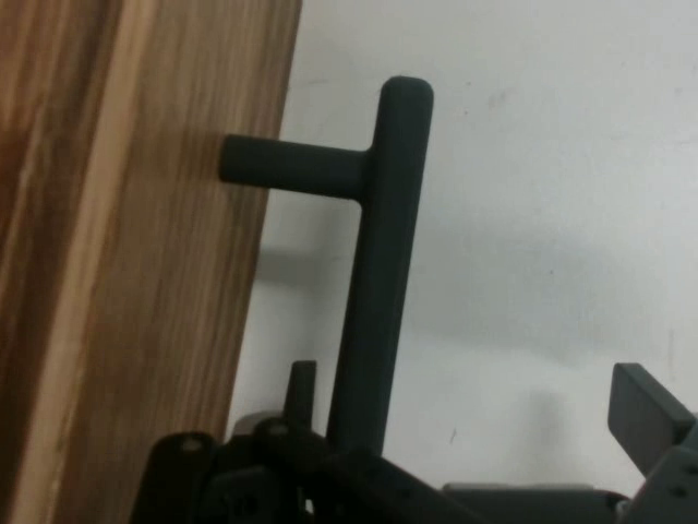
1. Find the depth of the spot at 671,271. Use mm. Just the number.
228
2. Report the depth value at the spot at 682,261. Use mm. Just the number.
228
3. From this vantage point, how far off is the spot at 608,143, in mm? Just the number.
236
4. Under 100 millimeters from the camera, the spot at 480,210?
No.
